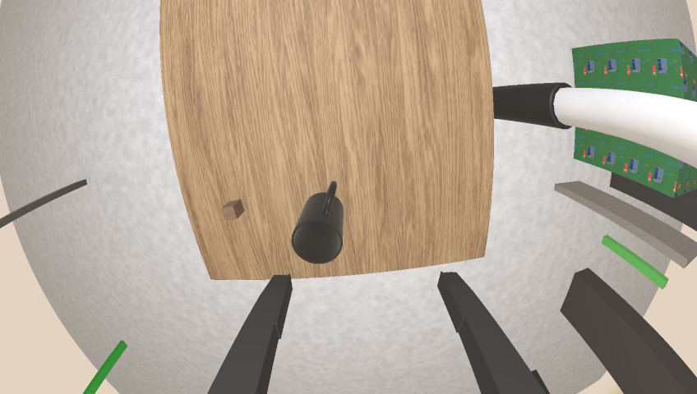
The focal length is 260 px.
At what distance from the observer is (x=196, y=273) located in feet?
4.562

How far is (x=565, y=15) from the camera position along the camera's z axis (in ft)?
2.865

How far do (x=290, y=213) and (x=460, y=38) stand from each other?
1.331 ft

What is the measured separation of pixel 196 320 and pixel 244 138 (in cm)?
178.1

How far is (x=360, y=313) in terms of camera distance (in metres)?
1.469

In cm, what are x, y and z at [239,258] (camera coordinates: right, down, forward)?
(-21.0, 12.0, 46.7)

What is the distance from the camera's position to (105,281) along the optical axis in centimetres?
147.0

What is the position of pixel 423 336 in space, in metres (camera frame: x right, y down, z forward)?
(0.511, 0.952, 1.557)

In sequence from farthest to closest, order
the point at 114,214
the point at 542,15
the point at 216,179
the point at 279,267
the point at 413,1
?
the point at 114,214 > the point at 542,15 > the point at 279,267 > the point at 216,179 > the point at 413,1

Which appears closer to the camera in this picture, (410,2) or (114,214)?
(410,2)

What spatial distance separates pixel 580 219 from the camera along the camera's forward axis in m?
1.287

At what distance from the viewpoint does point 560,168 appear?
117.7 cm

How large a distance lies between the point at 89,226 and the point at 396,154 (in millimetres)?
2279

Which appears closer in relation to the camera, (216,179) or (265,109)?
(265,109)

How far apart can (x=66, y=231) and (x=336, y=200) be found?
8.728ft

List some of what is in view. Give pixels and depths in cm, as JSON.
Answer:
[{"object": "mug", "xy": [320, 235], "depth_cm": 41.8}, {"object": "block", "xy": [233, 210], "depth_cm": 39.5}]

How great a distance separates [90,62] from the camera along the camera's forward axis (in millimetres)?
930

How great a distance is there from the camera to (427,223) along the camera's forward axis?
44.3cm
